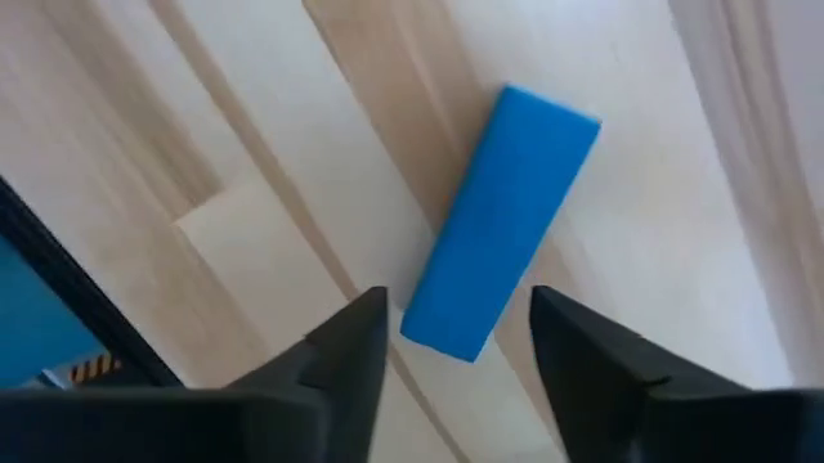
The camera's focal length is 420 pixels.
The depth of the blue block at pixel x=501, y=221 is 12.7 centimetres.
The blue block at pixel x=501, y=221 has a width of 2.9 centimetres.
